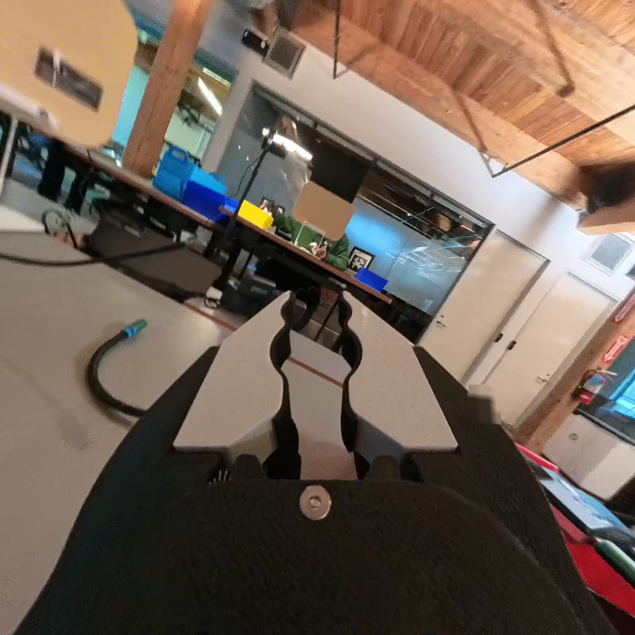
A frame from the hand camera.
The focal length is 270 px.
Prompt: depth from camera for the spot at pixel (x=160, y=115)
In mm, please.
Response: 2345

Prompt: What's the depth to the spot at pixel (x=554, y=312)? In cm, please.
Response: 392.8

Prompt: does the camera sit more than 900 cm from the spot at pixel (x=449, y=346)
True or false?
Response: False.

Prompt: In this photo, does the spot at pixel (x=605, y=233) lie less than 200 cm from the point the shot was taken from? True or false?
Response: False.

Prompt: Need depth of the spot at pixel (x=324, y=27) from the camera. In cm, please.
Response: 316.7

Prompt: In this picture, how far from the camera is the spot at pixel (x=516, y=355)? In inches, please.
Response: 161.0

